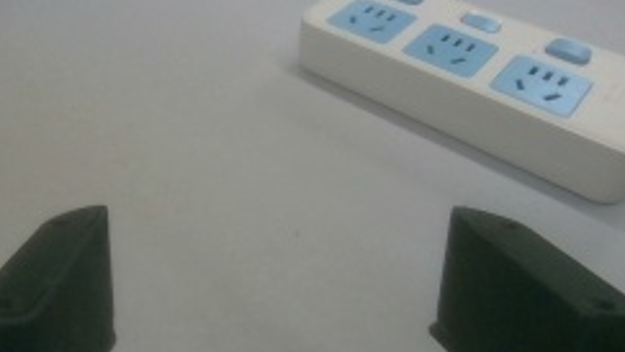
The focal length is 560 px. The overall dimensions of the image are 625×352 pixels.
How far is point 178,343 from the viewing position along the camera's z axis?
18.5 cm

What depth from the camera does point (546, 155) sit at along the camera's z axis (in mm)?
250

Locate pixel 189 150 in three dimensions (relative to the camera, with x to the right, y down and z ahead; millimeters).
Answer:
(-57, -12, 254)

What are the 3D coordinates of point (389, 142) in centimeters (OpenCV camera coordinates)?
(3.5, -1.5, 27.1)

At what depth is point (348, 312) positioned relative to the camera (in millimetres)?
203

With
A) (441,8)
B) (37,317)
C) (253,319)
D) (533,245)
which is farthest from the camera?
(441,8)

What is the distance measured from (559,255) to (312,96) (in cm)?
21.3

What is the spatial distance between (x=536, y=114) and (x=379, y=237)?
82mm

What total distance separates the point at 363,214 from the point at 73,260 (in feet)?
0.560

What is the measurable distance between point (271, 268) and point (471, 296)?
0.415 feet

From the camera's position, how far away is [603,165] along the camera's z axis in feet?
0.785

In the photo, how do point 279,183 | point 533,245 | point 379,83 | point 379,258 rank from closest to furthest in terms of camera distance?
1. point 533,245
2. point 379,258
3. point 279,183
4. point 379,83

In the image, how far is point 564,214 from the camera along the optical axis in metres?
0.248

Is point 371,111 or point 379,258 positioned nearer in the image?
point 379,258

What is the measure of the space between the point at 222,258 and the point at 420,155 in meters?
0.107

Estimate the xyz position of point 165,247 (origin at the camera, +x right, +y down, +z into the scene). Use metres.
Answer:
(-0.058, 0.028, 0.214)

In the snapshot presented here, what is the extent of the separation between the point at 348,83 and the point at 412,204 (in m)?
0.078

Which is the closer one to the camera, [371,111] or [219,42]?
[371,111]

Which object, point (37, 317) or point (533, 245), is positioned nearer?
point (37, 317)

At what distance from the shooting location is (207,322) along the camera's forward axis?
19.3 centimetres

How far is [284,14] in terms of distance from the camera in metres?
0.347

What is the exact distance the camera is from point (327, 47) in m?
0.285

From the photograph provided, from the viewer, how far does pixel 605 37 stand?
0.355m
